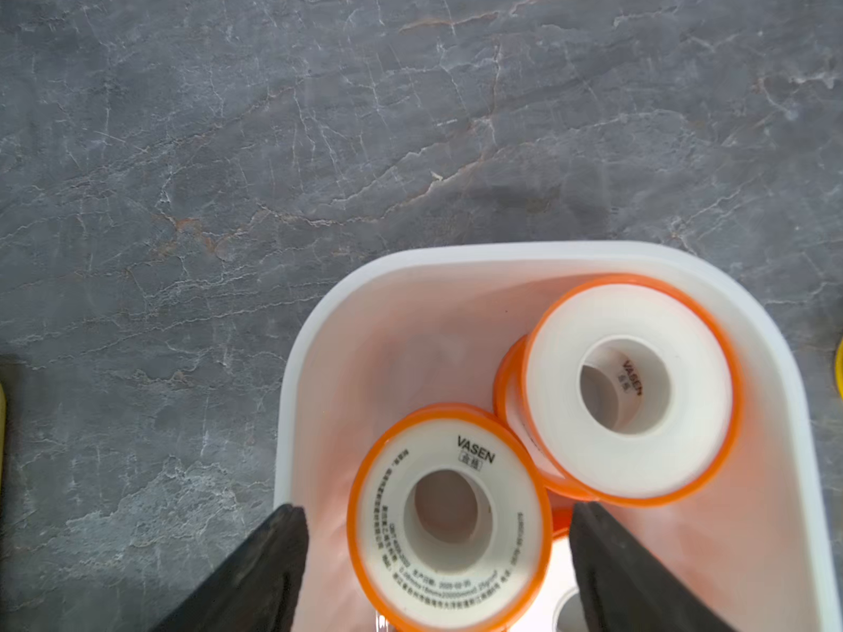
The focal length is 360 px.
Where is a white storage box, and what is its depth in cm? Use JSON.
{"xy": [403, 342], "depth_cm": 17.8}
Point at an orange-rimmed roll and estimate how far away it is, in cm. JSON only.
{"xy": [445, 526], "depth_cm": 13.1}
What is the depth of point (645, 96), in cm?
19.2
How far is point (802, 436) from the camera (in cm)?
10.4
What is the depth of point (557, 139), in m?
0.194
